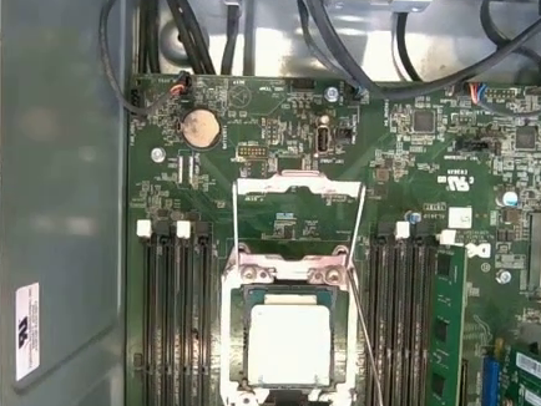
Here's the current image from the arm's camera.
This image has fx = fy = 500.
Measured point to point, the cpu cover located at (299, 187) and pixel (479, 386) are one hundred fifty-three millimetres apart.
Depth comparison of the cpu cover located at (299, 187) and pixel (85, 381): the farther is the cpu cover located at (299, 187).
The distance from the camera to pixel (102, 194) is two hundred forty millimetres.
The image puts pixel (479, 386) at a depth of two hundred seventy-four millimetres.
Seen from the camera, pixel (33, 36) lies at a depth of one hundred fifty-seven millimetres.
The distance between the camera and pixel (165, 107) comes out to two hundred seventy-four millimetres.
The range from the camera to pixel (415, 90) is two hundred sixty-seven millimetres.
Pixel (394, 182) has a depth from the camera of two hundred seventy-six millimetres.
